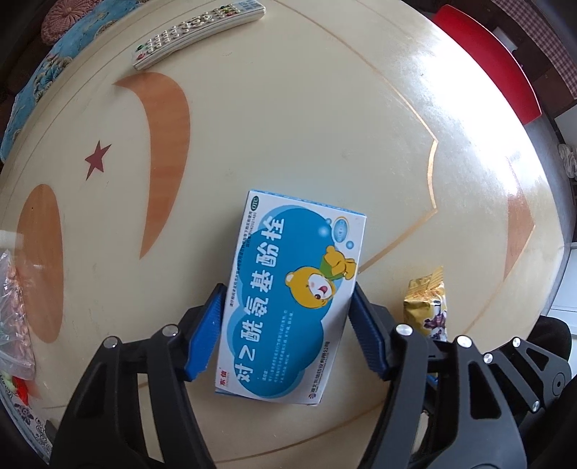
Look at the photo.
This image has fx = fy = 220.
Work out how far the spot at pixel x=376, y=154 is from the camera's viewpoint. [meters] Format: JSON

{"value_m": 0.134}

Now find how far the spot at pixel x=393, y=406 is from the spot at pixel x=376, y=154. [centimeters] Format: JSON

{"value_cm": 13.9}

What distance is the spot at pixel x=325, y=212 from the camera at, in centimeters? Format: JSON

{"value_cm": 10.8}

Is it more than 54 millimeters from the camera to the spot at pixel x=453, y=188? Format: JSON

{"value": true}

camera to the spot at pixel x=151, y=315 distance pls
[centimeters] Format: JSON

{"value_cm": 12.3}

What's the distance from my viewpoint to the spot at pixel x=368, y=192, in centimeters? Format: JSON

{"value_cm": 13.1}

